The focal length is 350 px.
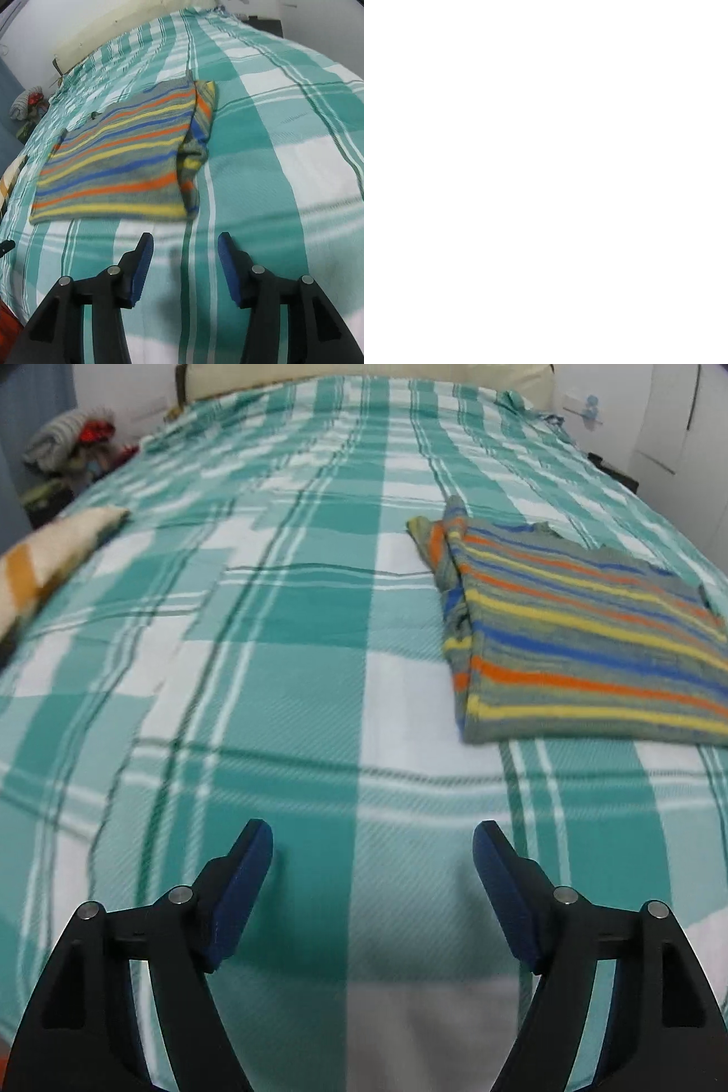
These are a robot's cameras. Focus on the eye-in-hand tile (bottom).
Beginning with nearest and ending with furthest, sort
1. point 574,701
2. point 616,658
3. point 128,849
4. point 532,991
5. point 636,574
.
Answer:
point 532,991
point 128,849
point 574,701
point 616,658
point 636,574

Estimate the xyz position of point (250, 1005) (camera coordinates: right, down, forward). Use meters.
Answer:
(-0.049, 0.116, 0.106)

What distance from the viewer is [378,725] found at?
0.605ft

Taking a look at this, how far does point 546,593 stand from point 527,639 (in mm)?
72

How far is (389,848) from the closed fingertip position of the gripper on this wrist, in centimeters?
2.7

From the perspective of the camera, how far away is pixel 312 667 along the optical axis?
20.5 centimetres

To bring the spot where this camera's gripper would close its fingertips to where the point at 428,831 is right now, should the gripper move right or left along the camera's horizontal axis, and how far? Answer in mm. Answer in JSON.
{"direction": "right", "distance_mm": 28}

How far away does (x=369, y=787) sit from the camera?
0.542 ft

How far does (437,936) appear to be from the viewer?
12.8 cm

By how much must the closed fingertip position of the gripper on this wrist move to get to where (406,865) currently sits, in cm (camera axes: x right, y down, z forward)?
(1.8, 2.4, 1.6)

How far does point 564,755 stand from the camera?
17.5 centimetres

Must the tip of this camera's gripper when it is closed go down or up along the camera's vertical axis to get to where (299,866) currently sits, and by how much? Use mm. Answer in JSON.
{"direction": "down", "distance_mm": 23}

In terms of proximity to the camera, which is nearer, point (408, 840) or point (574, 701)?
point (408, 840)

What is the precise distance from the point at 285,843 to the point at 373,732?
0.072 metres

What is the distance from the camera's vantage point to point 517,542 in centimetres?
30.2

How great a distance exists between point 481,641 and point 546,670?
1.87 inches

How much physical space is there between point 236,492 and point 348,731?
44.3 centimetres

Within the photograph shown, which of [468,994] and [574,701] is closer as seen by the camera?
[468,994]

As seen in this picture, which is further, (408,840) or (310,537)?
(310,537)

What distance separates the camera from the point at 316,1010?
108 mm

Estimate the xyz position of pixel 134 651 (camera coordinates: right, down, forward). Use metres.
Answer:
(-0.171, -0.058, 0.214)

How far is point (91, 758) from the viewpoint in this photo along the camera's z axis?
165mm

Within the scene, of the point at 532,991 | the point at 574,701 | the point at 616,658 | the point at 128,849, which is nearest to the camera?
the point at 532,991

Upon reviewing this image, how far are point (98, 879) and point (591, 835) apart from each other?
260mm

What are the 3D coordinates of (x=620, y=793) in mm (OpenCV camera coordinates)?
(150, 38, 161)

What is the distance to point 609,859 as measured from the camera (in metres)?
0.141

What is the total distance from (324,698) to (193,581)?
18.4 centimetres
